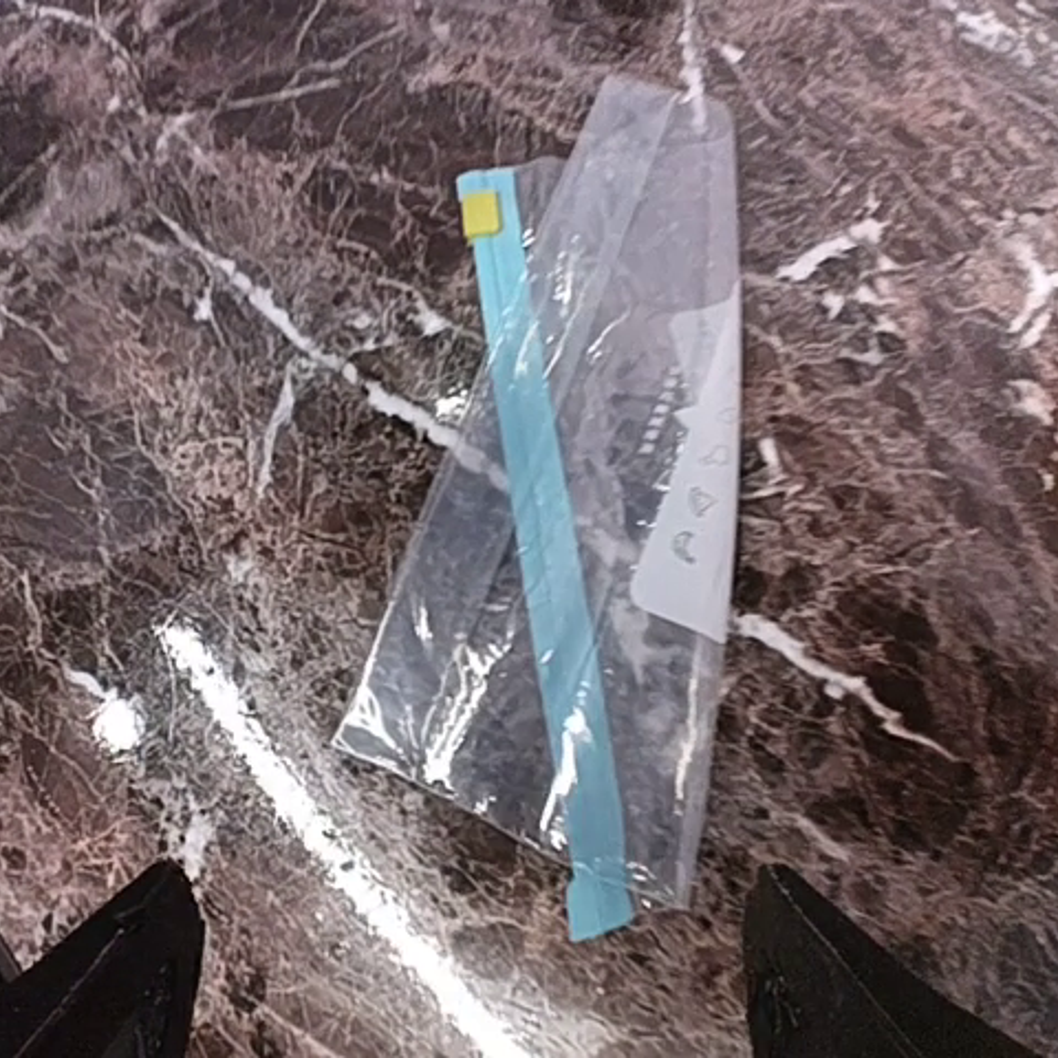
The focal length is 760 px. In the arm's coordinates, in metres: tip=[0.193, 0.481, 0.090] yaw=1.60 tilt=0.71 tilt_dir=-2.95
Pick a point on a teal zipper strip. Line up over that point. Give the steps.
Teal zipper strip: at (549, 563)
Going straight down, the gripper lands at: (517, 835)
Offset right in the picture ≈ 0.008 m
Offset up in the picture ≈ 0.063 m
Picture right, in the arm's axes = (cos(yaw), sin(yaw)) = (cos(1.60), sin(1.60)) = (-0.029, 1.000)
Picture up, in the arm's axes = (-sin(yaw), cos(yaw)) = (-1.000, -0.029)
Move = offset right × picture right + offset up × picture up = 0.008 × (-0.029, 1.000) + 0.063 × (-1.000, -0.029) = (-0.063, 0.006) m
Goal = tip + move = (0.193, 0.481) + (-0.063, 0.006) = (0.130, 0.487) m
Distance to move = √((-0.063)² + 0.006²) = 0.063 m
Lined up before the move (within 0.02 m)? 0.063 ≥ 0.02, so no
